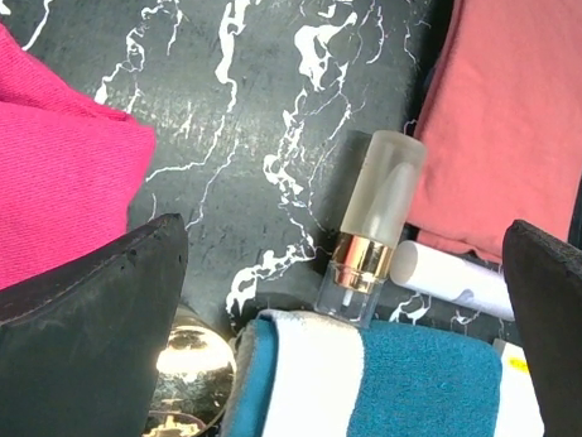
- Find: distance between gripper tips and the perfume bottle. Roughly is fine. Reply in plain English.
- Distance is 18 centimetres.
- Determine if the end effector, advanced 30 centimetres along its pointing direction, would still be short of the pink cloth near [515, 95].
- no
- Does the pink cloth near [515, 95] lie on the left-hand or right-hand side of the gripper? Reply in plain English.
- Right, that's it.
